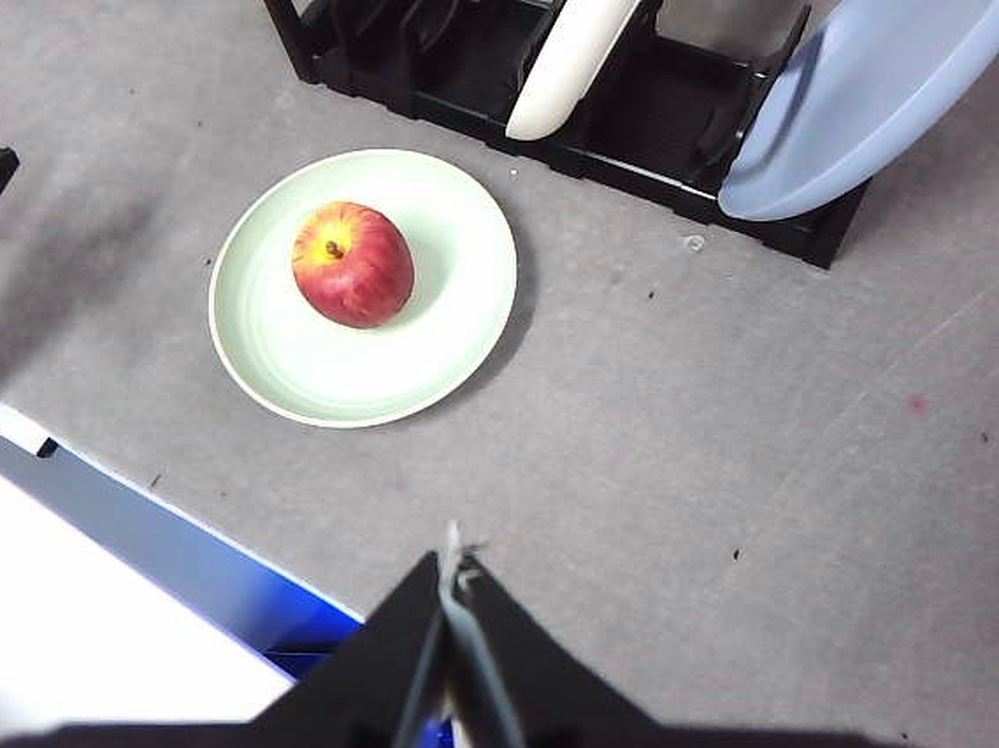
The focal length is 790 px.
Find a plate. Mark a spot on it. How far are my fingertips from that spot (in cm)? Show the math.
Where the fingertips would meet: pixel (450, 571), depth ~ 13.4 cm
Plate: pixel (438, 308), depth ~ 51.1 cm
Forward = object depth - fingertip depth = 51.1 - 13.4 = 37.7 cm
Right of the fingertips ~ -0.8 cm
Down from the fingertips ~ -9.8 cm
Total distance = sqrt(forward**2 + right**2 + down**2) = sqrt(37.7**2 + (-0.8)**2 + (-9.8)**2) = 39.0 cm
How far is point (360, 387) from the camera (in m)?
0.497
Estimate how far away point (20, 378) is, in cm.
54.0
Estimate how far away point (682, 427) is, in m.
0.458
